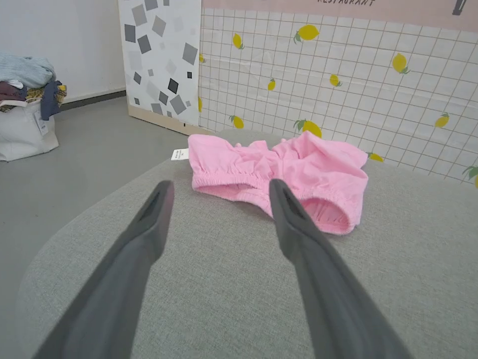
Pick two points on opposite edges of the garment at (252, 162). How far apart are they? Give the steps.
Physical size: about 23.6 cm
Edge pixels: (188, 144), (362, 195)
Apparent size = sqrt((362 - 188)^2 + (195 - 144)^2) = 181 px
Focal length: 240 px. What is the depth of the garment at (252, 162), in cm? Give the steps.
Depth = focal length * physical size / apparent size = 240 * 23.6 / 181 = 31.3 cm
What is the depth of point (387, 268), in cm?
24.1
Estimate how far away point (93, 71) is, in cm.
171.0
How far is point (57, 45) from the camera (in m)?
1.465
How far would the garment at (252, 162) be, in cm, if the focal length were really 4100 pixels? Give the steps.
Depth = focal length * physical size / apparent size = 4100 * 23.6 / 181 = 534.6 cm
